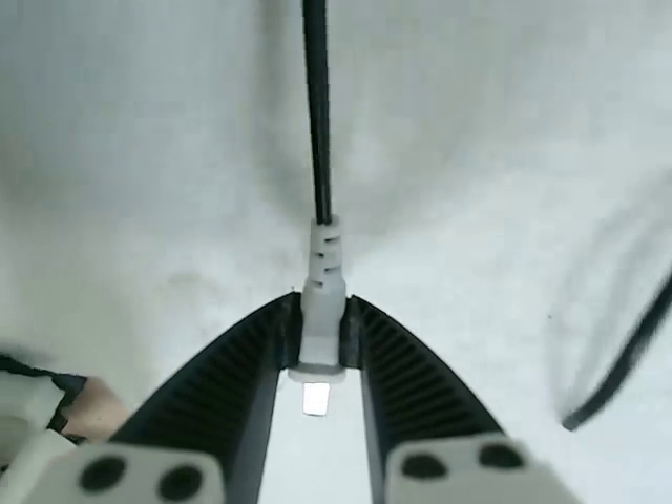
The real-world distance between the white two-prong plug at (x=320, y=316) and point (x=162, y=433) is approximately 4.8 cm.
The real-world distance between point (x=625, y=65) and point (x=574, y=227) is approximately 4.2 cm.
The real-world distance between point (x=193, y=117) and point (x=531, y=104) is approximately 8.2 cm.
The real-world distance between point (x=435, y=34) and point (x=479, y=41) is approximately 1.0 cm.
From the camera's viewpoint, the farther of point (x=162, y=433) and the white two-prong plug at (x=320, y=316) is the white two-prong plug at (x=320, y=316).
From the lens, point (x=625, y=65) is about 10.7 cm away.
Point (x=193, y=117) appears at a camera distance of 12.0 cm.
